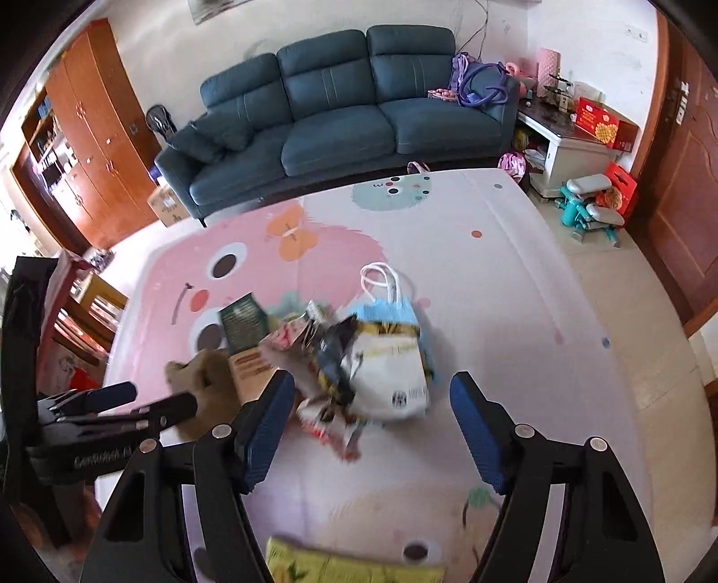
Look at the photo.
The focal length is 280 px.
| depth at the point at [521, 287] (m) | 0.285 |
| camera depth of the point at [536, 417] (m) | 0.214 |
| the point at [241, 354] distance from the point at [579, 219] (m) | 1.795 |
| the point at [394, 134] distance from lens (m) | 1.299 |
| 3D dist the point at [521, 287] to the point at [383, 261] (m) | 0.167 |
| extra depth of the point at [579, 219] over the point at [241, 354] (m) | 1.018 |
| the point at [216, 434] depth (m) | 0.073 |
